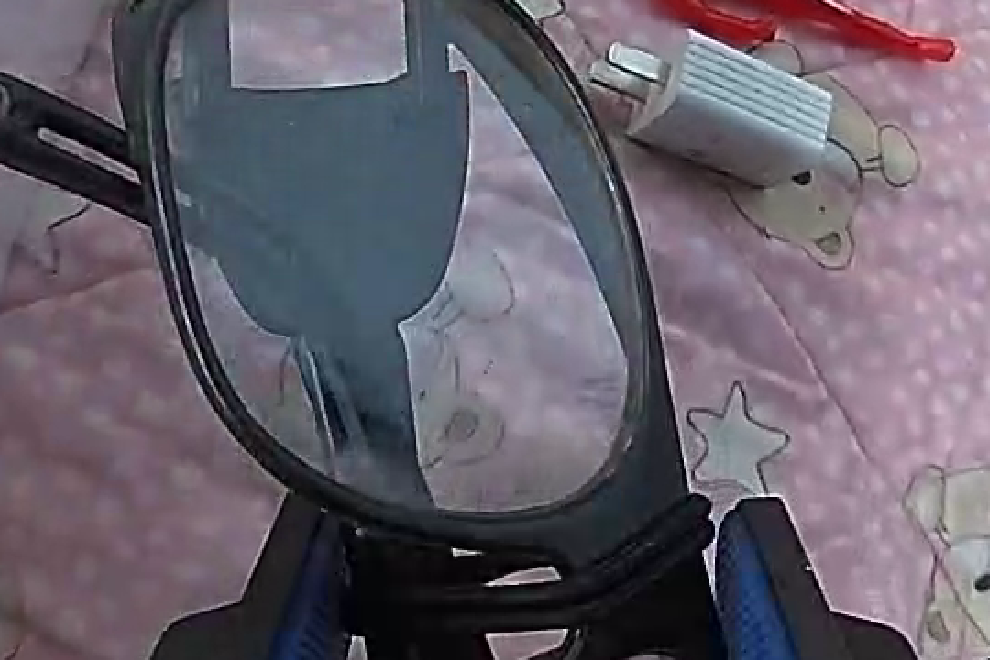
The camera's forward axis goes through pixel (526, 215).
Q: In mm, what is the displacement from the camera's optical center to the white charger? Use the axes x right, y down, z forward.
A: (46, -29, 269)
